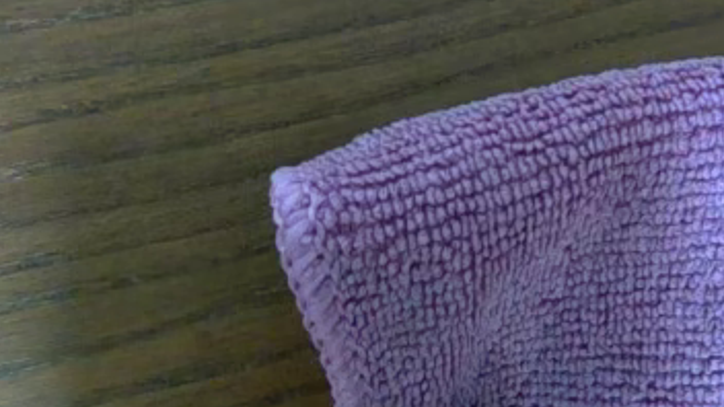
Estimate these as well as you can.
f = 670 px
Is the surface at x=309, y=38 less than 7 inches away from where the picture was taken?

Yes.

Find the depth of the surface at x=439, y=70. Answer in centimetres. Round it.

~10 centimetres.

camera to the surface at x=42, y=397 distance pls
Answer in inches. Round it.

~4 inches.

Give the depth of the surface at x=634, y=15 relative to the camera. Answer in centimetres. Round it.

~10 centimetres.

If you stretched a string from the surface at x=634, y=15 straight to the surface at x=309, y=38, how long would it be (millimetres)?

~50 millimetres.

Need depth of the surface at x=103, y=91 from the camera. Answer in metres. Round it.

~0.10 metres.

